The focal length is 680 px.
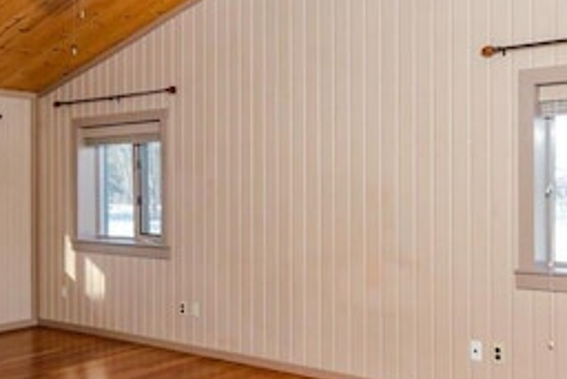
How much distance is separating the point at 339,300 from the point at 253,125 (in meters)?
1.50

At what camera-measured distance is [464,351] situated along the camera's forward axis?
4.09 meters

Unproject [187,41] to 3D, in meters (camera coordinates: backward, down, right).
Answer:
(-5.76, -1.22, -0.76)

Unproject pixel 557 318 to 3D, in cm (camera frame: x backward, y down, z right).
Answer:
(-369, 73, 155)

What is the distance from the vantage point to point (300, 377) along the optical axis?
16.0 feet

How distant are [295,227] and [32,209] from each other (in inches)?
130

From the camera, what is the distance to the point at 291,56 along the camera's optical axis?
5.01 m

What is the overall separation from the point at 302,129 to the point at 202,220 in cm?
127

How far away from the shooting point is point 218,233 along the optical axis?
218 inches

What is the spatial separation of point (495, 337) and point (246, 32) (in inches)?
115

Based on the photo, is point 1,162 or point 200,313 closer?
point 200,313

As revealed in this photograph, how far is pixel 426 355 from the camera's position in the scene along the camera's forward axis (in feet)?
14.0

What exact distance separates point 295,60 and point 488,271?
6.83 ft

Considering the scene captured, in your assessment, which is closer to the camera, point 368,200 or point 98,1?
point 368,200

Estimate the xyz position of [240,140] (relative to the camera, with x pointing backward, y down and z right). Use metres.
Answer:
(-5.37, -0.38, -0.31)

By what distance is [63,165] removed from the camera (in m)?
6.86

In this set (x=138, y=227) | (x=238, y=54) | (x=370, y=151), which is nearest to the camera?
(x=370, y=151)

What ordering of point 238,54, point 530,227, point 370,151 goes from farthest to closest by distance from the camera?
point 238,54 → point 370,151 → point 530,227

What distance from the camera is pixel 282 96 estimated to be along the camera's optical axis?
5.07 m

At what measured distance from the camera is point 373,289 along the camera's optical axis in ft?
14.9

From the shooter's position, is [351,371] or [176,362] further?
[176,362]

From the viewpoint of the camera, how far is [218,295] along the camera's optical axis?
5.54 meters

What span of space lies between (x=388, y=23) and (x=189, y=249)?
253 cm
